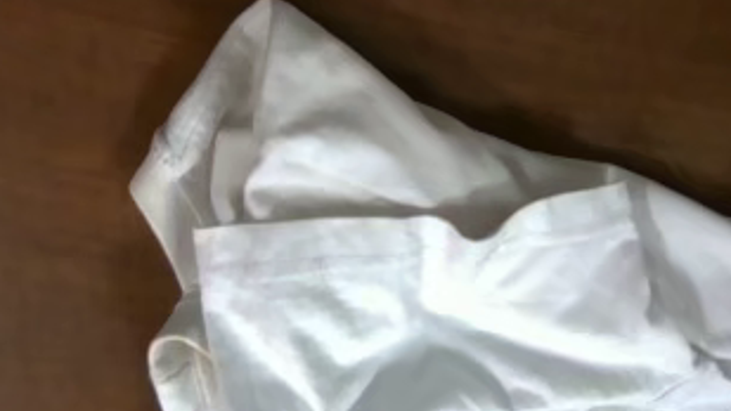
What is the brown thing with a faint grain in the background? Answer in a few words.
A wooden surface
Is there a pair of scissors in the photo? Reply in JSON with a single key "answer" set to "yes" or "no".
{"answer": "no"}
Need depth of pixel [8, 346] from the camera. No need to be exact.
Estimated at 28 centimeters.
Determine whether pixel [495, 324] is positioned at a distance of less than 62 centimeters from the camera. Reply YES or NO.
YES
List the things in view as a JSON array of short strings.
["white cloth item with a pocket", "brown wooden surface"]
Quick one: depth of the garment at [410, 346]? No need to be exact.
I'd estimate 29 centimeters.
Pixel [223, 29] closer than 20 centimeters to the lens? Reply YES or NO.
NO
